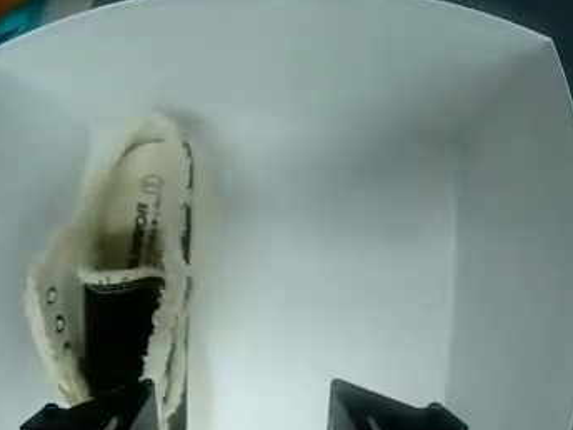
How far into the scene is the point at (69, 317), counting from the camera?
The camera is 0.160 meters from the point at (69, 317).
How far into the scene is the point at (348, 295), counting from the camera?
The camera is 0.234 meters from the point at (348, 295).
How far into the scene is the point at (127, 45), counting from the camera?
The camera is 0.152 meters from the point at (127, 45).
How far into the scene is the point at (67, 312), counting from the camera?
The camera is 0.160 meters from the point at (67, 312).
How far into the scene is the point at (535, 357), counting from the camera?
The camera is 0.132 meters from the point at (535, 357).
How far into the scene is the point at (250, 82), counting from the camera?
The camera is 0.203 meters from the point at (250, 82).
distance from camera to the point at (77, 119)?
That's 0.227 meters.
